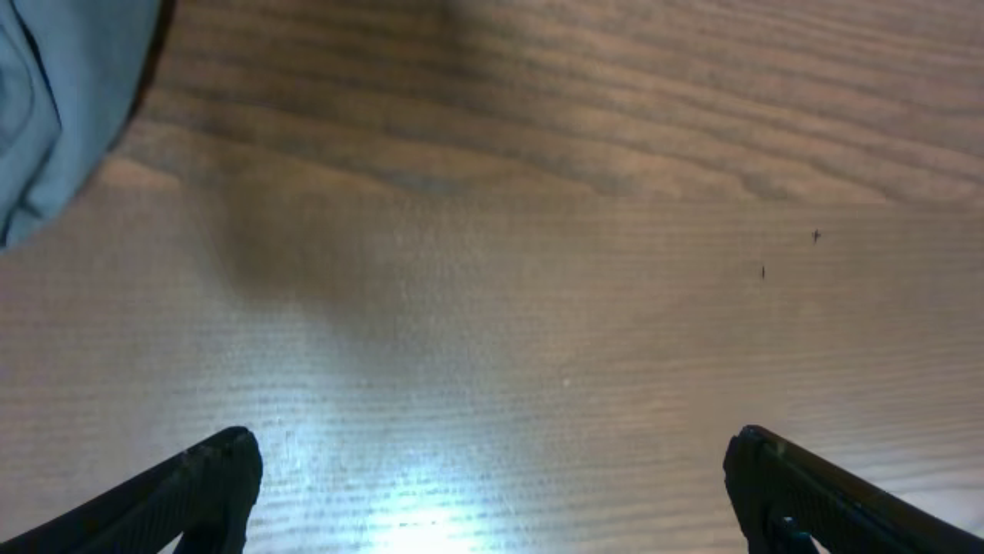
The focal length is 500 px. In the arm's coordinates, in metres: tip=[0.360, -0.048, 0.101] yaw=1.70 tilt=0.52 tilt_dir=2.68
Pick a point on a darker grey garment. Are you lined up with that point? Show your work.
Darker grey garment: at (73, 40)
Going straight down, the gripper lands at: (410, 351)
Offset right in the image ~ -0.100 m
Offset up in the image ~ 0.097 m
Image right, in the arm's axes = (cos(yaw), sin(yaw)) = (cos(1.70), sin(1.70)) = (-0.129, 0.992)
Image up, in the arm's axes = (-sin(yaw), cos(yaw)) = (-0.992, -0.129)
Move = offset right * image right + offset up * image up = -0.100 * (-0.129, 0.992) + 0.097 * (-0.992, -0.129) = (-0.083, -0.112) m
Goal = tip + move = (0.360, -0.048) + (-0.083, -0.112) = (0.277, -0.160) m
Length of the move = sqrt((-0.083)**2 + (-0.112)**2) = 0.139 m
Lined up (within 0.02 m)? 0.139 >= 0.02, so no
